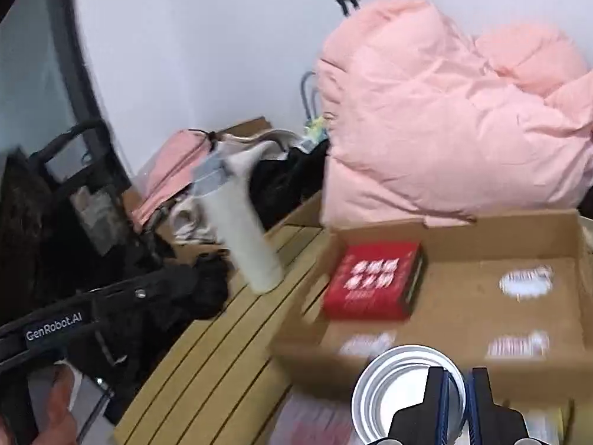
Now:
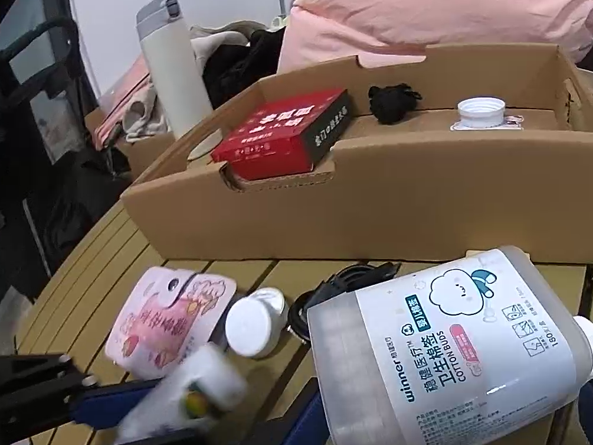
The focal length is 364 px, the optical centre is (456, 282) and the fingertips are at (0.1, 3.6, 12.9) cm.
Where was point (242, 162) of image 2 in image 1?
[349, 312]
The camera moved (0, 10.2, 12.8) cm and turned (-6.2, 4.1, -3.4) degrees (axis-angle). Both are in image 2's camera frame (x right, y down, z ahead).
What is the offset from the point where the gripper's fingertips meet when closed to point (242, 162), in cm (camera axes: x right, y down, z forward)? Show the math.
Same point in image 1: (349, 312)
Lens distortion: too large to triangulate
Depth ≈ 25.0 cm
Right of the camera ≈ -17.6 cm
Down from the camera ≈ -9.8 cm
From the fingertips = (right, down, depth) - fingertips = (-17.6, -9.8, 25.0) - (0.1, 3.6, 12.9) = (-17.7, -13.4, 12.1) cm
Between the fingers? no
